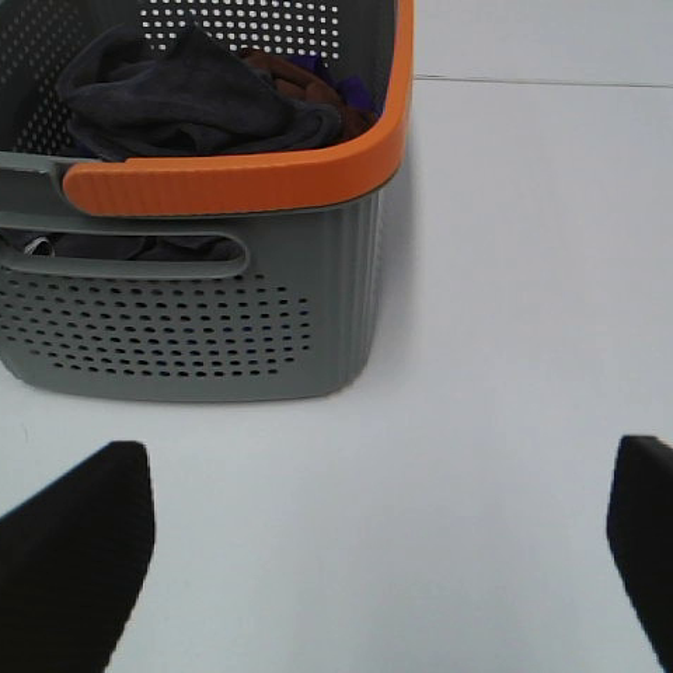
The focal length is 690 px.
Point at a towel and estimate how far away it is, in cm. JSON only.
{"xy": [180, 98], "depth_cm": 45.4}
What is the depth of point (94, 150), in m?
0.446
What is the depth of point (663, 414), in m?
0.440
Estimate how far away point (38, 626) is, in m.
0.083
